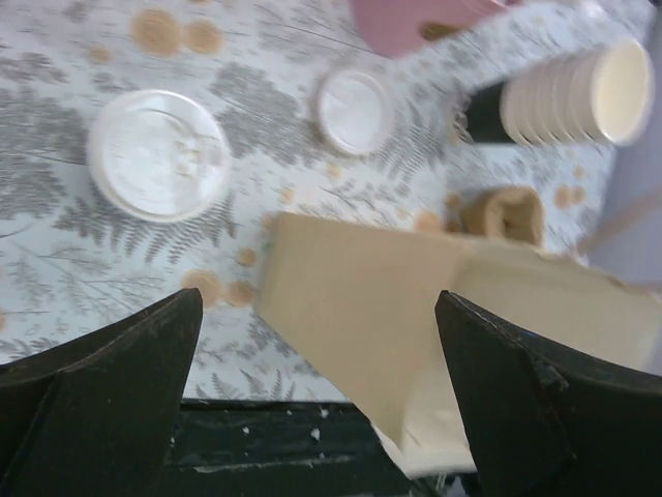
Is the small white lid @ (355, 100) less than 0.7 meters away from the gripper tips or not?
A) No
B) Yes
B)

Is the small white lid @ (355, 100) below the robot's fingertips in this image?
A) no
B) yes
A)

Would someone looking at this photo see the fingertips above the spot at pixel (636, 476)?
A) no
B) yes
B)

